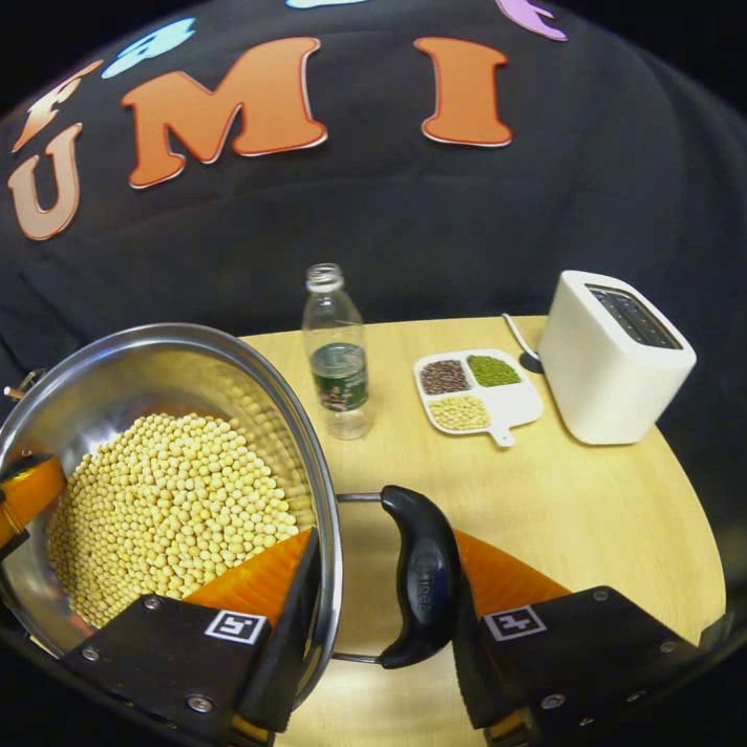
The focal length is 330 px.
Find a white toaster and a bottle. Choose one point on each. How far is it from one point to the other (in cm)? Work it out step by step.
White toaster: pixel (617, 355), depth ≈ 26.7 cm
Bottle: pixel (333, 321), depth ≈ 26.7 cm
Difference in the image plane ≈ 27.7 cm
Depth difference = 26.7 − 26.7 = 0.0 cm
Straight-line distance = √(difference in the image plane² + depth difference²) = √(27.7² + 0.0²) = 27.7 cm
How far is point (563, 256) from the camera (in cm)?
57.5
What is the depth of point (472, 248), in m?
0.551
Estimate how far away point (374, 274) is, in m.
0.564
